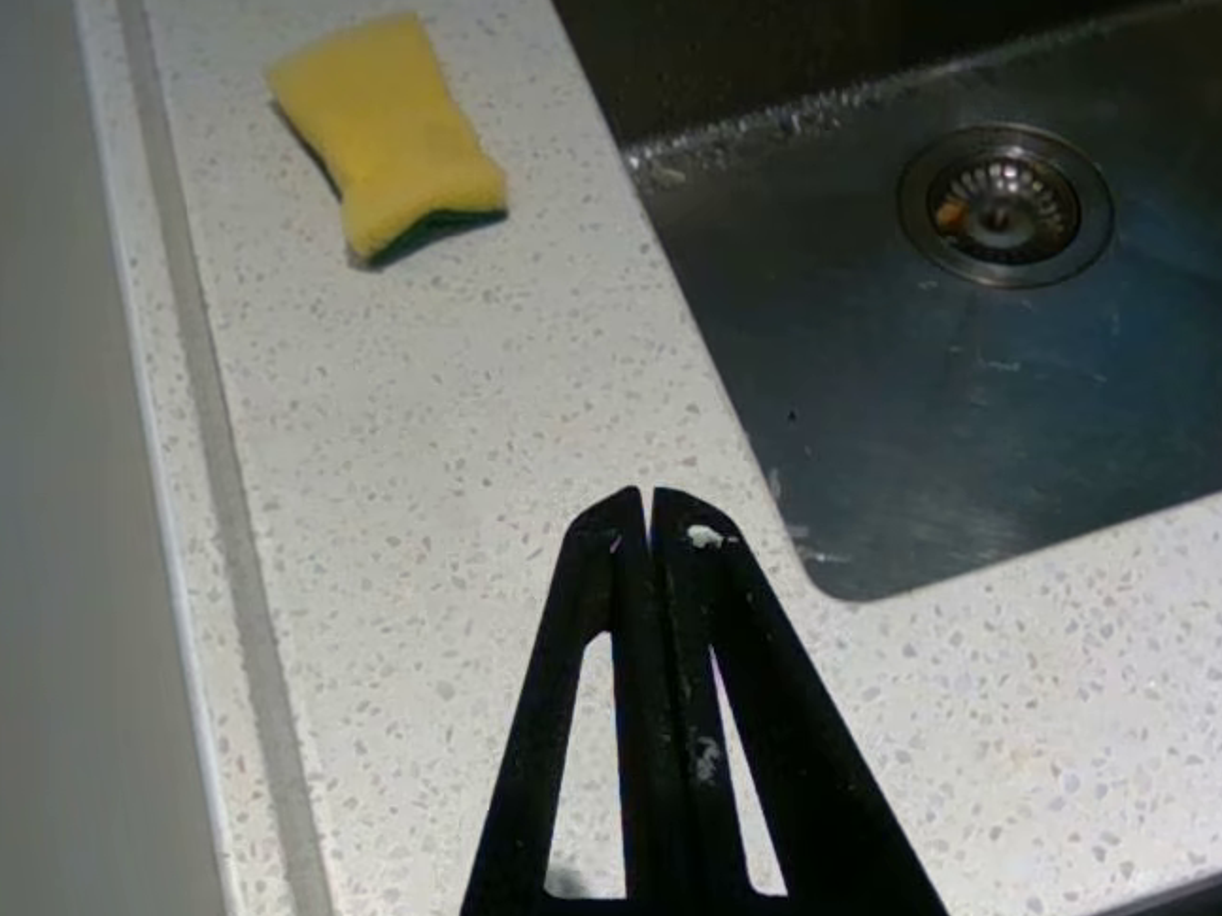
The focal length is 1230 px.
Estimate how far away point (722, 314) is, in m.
0.671
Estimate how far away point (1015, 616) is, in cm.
34.7
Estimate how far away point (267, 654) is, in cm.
33.1
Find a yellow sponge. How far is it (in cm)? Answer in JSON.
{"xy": [361, 87], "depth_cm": 41.4}
